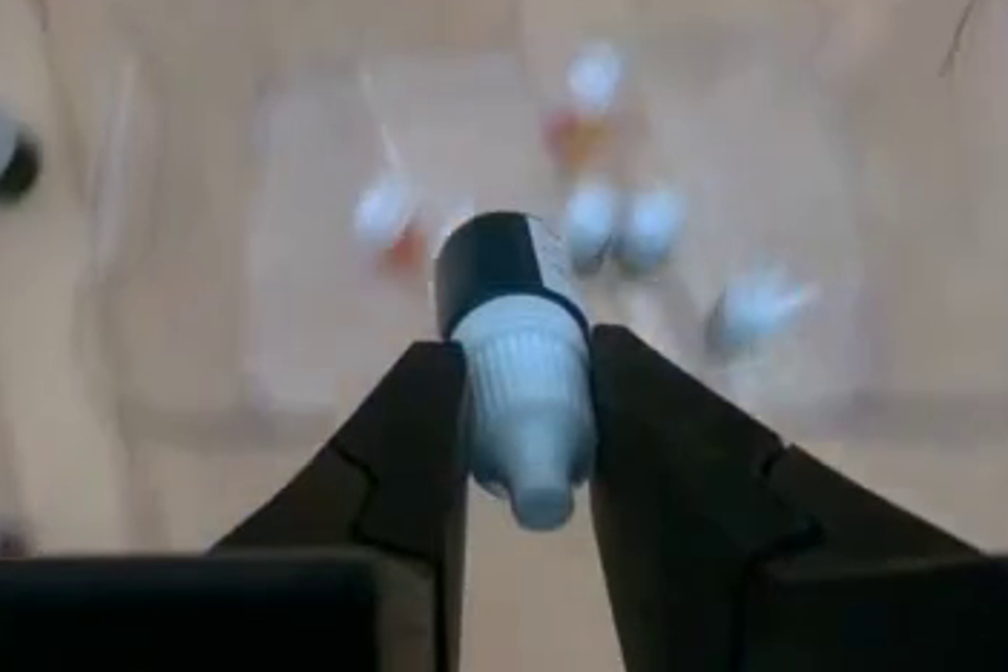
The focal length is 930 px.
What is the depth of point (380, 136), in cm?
37.4
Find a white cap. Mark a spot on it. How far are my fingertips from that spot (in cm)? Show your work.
Where the fingertips would meet: pixel (519, 362), depth ≈ 10.9 cm
White cap: pixel (595, 70), depth ≈ 36.8 cm
Forward = object depth - fingertip depth = 36.8 - 10.9 = 25.9 cm
Right of the fingertips ≈ 5.6 cm
Down from the fingertips ≈ -7.2 cm
Distance = √(forward² + right² + down²) = √(25.9² + 5.6² + (-7.2)²) = 27.5 cm
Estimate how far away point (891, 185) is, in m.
0.345
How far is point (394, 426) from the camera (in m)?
0.077
